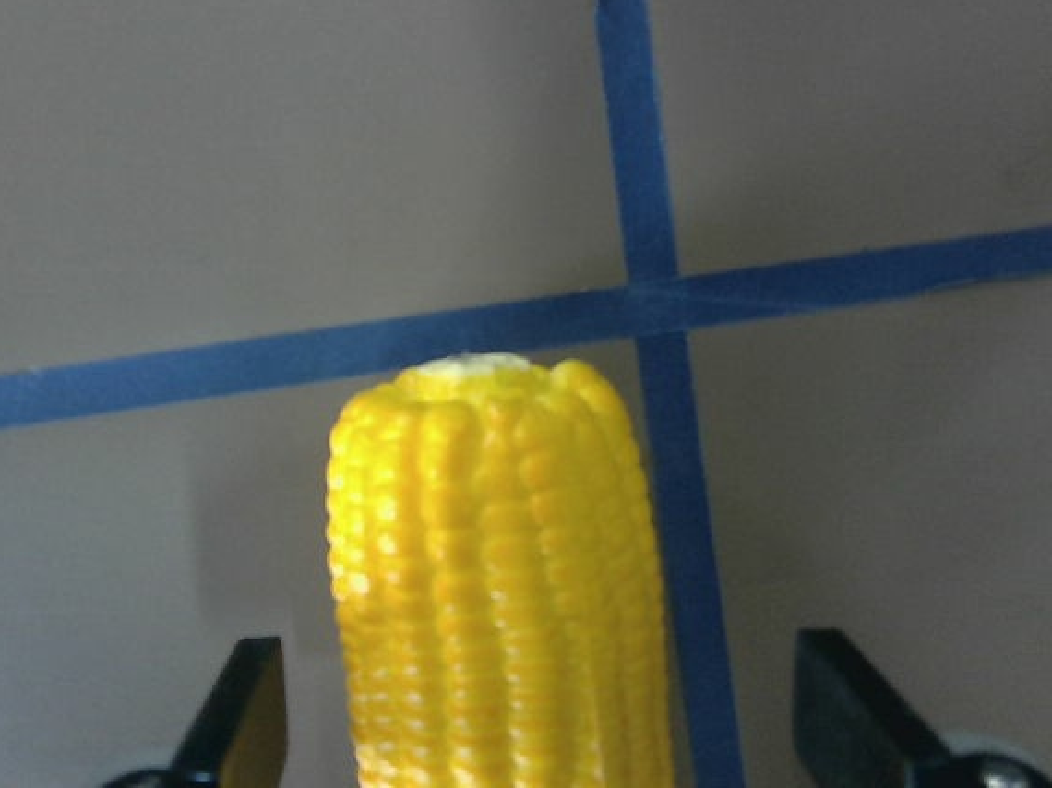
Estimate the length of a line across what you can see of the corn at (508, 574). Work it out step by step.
Actual size ≈ 4.9 cm
Edge pixels: (332, 586), (658, 565)
Apparent size = √((658 - 332)² + (586 - 565)²) = 327 px
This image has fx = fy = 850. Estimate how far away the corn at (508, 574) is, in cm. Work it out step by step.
Depth = focal length × actual size / apparent size = 850 × 4.9 / 327 = 12.7 cm
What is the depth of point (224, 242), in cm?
15.8
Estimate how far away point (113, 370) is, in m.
0.158
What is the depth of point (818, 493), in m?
0.165
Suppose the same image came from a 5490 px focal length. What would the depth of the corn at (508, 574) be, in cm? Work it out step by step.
Depth = focal length × actual size / apparent size = 5490 × 4.9 / 327 = 82.3 cm
